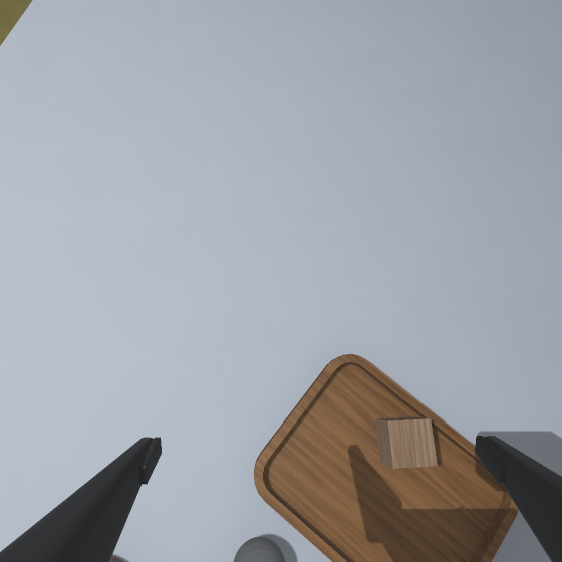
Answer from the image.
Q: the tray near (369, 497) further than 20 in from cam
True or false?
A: false
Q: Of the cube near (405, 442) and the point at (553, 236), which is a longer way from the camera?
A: the point at (553, 236)
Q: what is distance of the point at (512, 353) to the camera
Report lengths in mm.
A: about 405 mm
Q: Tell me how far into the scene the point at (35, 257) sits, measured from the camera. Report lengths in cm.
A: about 40.5 cm
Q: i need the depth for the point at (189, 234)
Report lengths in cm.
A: about 42.1 cm
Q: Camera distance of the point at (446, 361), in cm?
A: about 39.9 cm
